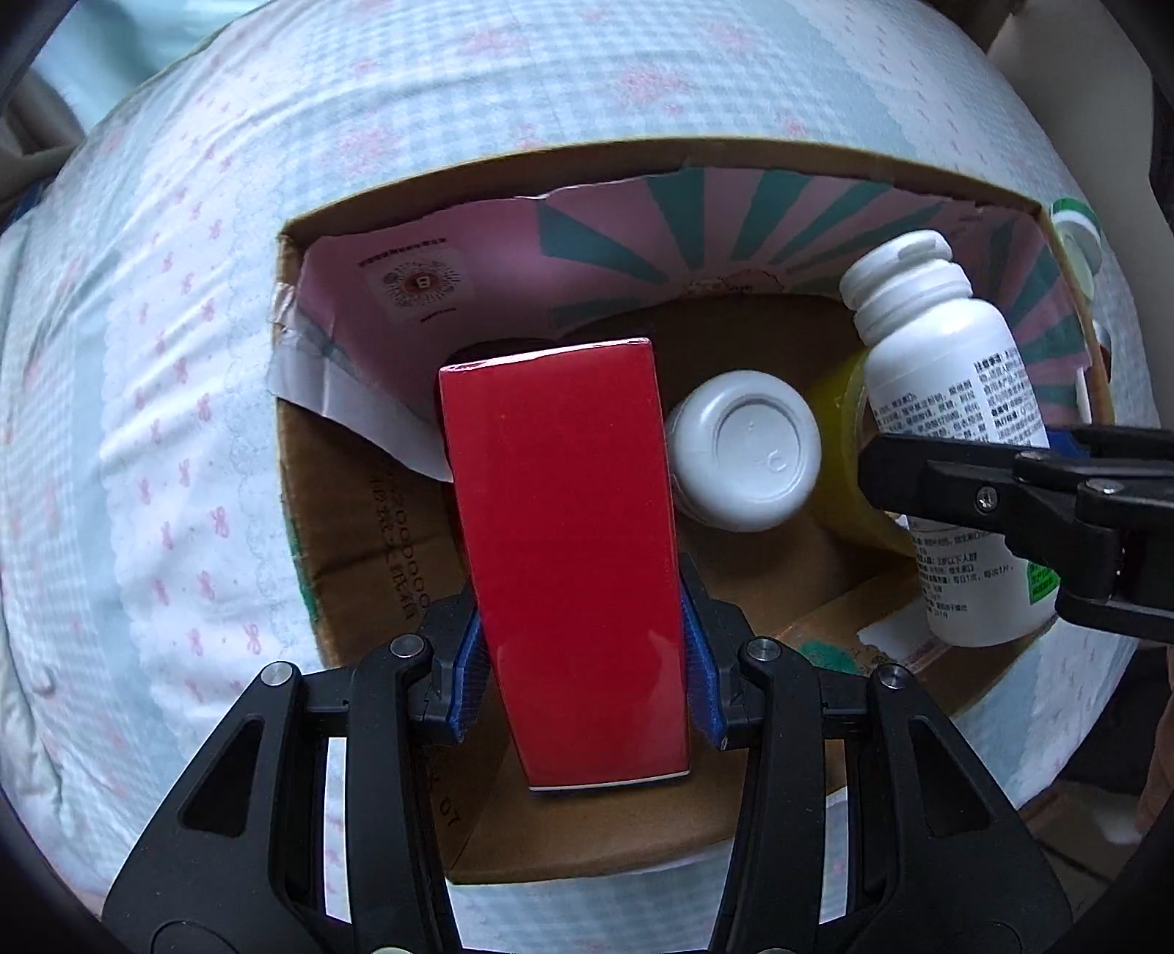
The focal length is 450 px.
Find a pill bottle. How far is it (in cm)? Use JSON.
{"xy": [947, 390], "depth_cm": 8.1}
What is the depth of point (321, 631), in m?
0.08
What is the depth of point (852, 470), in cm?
14.8
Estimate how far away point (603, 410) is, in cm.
8.2
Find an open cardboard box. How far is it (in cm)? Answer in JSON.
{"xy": [345, 514], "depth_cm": 9.7}
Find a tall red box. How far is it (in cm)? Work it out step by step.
Location: (566, 544)
Edge pixels: (471, 584), (679, 554)
Apparent size = √((679 - 471)² + (584 - 554)²) = 210 px
True size ≈ 4.1 cm
Distance = focal length · true size / apparent size = 450 · 4.1 / 210 = 8.8 cm
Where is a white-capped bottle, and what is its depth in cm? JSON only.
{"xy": [742, 448], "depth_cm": 13.9}
